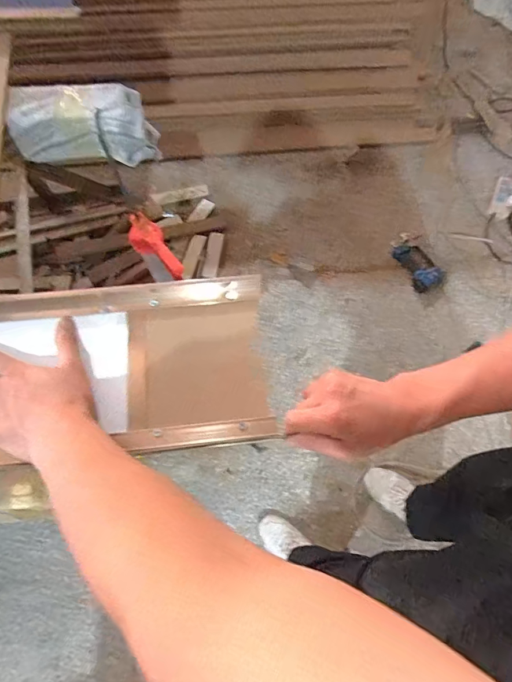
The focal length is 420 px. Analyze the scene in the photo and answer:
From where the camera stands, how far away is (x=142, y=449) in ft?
1.418

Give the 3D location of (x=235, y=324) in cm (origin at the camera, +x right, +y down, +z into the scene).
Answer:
(-2.4, -1.9, 48.7)

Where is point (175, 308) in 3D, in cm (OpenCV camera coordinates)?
(-9.4, -3.8, 48.9)

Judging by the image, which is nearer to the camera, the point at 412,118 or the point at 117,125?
the point at 117,125

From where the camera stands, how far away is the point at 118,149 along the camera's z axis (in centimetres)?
62.3

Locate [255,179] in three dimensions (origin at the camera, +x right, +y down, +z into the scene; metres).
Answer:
(-0.002, -0.653, 1.684)

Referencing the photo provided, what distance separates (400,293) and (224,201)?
74.4cm

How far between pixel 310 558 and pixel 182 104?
165.1 centimetres

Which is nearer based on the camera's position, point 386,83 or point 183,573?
point 183,573

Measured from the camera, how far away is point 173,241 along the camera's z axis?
5.068 ft

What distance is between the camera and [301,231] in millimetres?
1607

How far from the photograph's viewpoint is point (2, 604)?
1177 millimetres

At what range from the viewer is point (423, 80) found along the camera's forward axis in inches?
72.73

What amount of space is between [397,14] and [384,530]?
202.7 centimetres

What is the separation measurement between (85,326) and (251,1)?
1671 mm

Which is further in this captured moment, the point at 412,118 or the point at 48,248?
the point at 412,118

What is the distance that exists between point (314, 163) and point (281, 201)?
0.765 ft

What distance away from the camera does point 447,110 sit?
1831 mm

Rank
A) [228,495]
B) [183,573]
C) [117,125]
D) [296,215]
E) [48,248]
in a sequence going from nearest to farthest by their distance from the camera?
[183,573] < [117,125] < [228,495] < [48,248] < [296,215]

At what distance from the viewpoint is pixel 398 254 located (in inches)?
61.96

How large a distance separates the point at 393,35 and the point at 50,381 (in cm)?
201.8

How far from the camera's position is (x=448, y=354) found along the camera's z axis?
56.66 inches

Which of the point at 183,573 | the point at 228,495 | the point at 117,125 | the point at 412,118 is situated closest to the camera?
the point at 183,573
